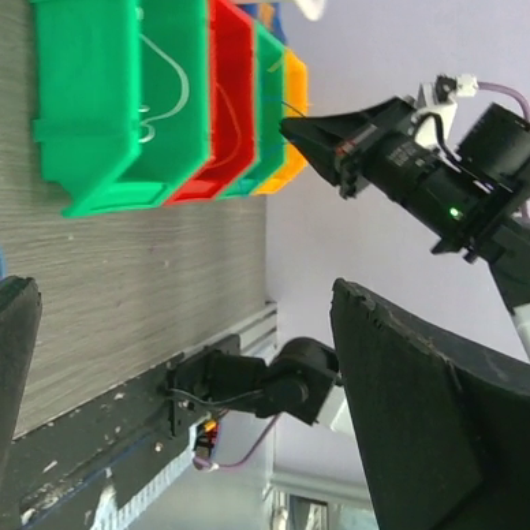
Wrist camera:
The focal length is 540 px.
The separation between the fingertips and the green plastic bin at (119, 2) measures 22.5 centimeters.
